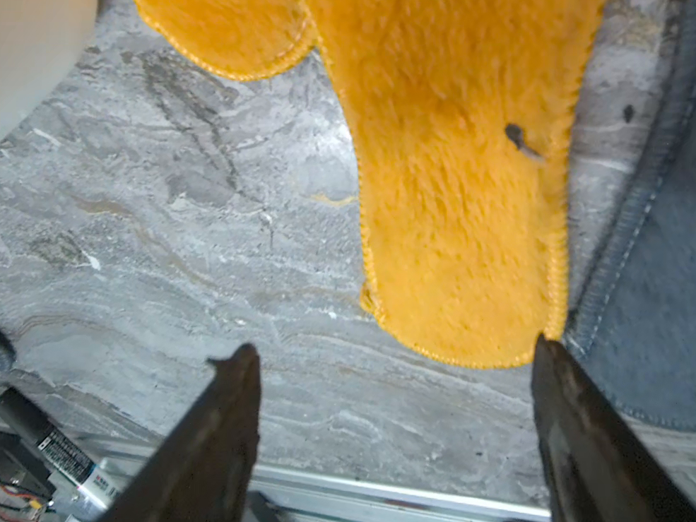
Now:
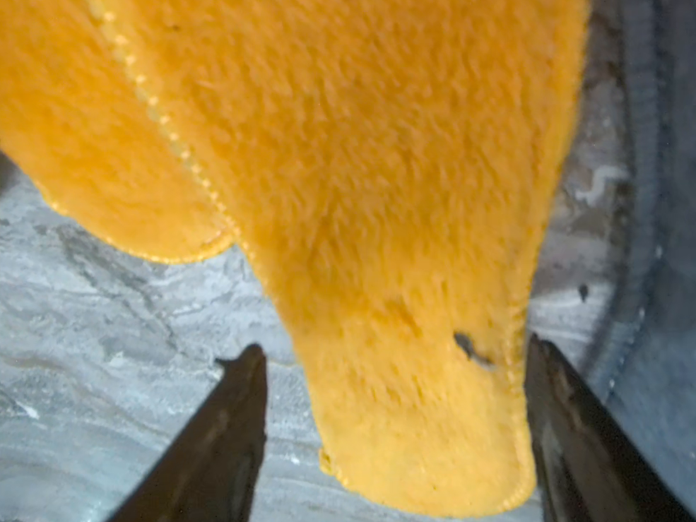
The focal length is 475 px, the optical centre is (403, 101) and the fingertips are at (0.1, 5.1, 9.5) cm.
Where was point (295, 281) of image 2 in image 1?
[366, 63]
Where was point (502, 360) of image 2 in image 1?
[549, 154]
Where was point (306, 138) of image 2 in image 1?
out of view
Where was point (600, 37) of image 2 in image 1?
out of view
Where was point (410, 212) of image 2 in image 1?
out of view
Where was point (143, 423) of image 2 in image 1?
[195, 273]
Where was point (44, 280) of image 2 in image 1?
[124, 113]
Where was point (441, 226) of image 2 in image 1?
[505, 7]
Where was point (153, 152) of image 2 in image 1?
out of view
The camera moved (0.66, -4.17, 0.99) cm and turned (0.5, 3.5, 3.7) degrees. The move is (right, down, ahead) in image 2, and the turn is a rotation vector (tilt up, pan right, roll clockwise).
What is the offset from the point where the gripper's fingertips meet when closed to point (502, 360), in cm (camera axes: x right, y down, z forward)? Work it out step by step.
Match in image 1: (549, 154)
Lens distortion: small
Without the rotation = (549, 154) rotated by (-0.5, -3.5, -3.7) degrees = (521, 149)
Parallax in y = 149 - 360 = -211 px
Pixels from centre = 149 - 101 = 48 px
Depth = (focal length × move down - pixels from centre × move ahead) / parallax = (475 × (-4.17) - 48 × 0.99) / (-211) = (-1980.75 - 47.52) / (-211) = -2028.27 / (-211) = 9.6 cm
Right of the camera ≈ 2.0 cm
Down from the camera ≈ 4.9 cm
Offset = (right, down, depth) - fingertips = (2.0, 4.9, 9.6) - (0.1, 5.1, 9.5) = (1.9, -0.2, 0.1) cm
Between the fingers? yes
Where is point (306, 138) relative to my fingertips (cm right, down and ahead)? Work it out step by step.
Match in image 1: out of view, so can't triangulate
Depth ≈ 9.0 cm
Right of the camera = (x - centre x) × depth / focal length = (306 - 403) × 9.0 / 475 = -1.8 cm
Down from the camera = (y - centre y) × depth / focal length = (138 - 101) × 9.0 / 475 = 0.7 cm
Offset = (right, down, depth) - fingertips = (-1.8, 0.7, 9.0) - (0.1, 5.1, 9.5) = (-1.9, -4.4, -0.5) cm
Between the fingers? no
